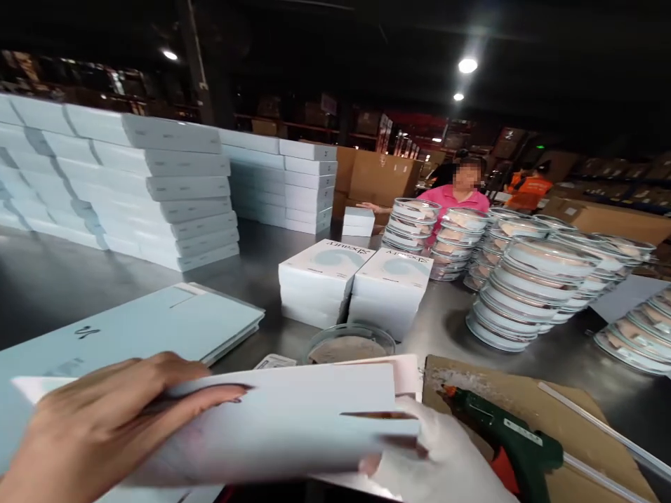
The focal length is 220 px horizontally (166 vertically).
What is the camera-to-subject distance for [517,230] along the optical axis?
1.741 ft

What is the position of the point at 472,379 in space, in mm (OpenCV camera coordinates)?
(260, 328, 375)

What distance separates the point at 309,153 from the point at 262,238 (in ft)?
2.183

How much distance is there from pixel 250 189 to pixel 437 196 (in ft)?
3.215

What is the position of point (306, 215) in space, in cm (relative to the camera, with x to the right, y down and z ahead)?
(-12.0, -21.3, 106.1)

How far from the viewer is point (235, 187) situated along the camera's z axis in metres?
1.127

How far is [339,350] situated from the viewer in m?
0.406

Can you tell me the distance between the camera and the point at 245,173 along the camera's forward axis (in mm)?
1033

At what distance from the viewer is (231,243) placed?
845 mm

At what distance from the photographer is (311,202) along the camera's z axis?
3.268 feet

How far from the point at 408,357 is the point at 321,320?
0.352 metres

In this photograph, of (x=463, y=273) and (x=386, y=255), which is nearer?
(x=386, y=255)

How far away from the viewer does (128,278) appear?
0.874m

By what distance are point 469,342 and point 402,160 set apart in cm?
183.3

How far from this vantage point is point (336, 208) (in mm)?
2384

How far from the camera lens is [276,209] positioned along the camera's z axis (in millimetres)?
1115

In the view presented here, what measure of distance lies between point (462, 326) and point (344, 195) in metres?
2.107

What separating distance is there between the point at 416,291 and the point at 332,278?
15.7 cm

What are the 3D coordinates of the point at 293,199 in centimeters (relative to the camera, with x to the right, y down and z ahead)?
(-16.8, -29.6, 103.0)
